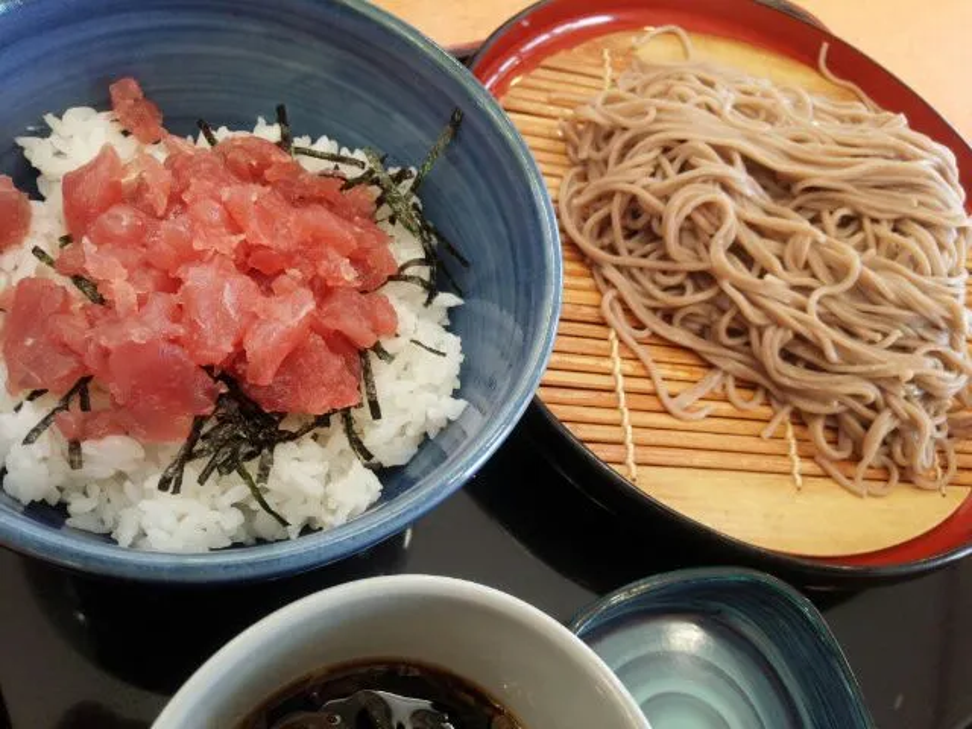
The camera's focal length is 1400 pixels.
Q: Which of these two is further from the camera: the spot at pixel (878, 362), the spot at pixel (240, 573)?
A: The spot at pixel (878, 362) sits farther back.
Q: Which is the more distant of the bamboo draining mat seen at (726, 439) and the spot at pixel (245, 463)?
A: Probably the bamboo draining mat seen at (726, 439).
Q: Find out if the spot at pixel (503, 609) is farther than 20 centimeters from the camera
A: Yes.
